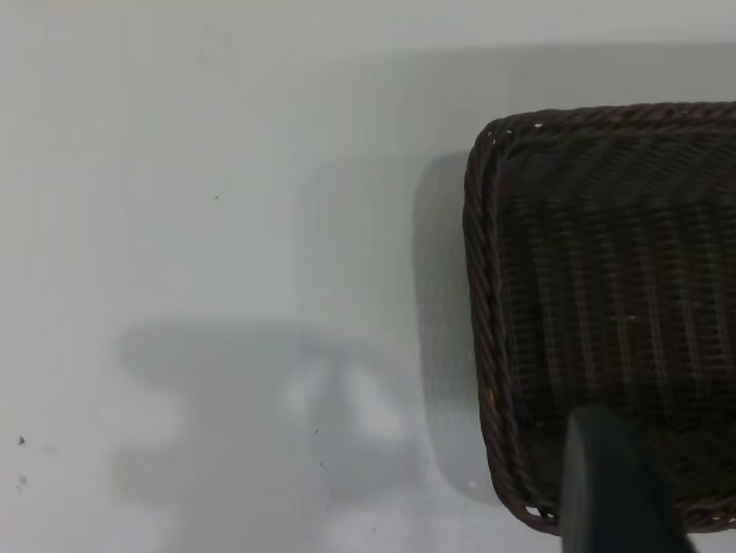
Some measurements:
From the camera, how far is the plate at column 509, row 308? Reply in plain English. The camera can't see the plate from here.
Work out how far the basket at column 659, row 277 is from the camera's viewpoint. Reply in plain English. Roughly 0.503 m.
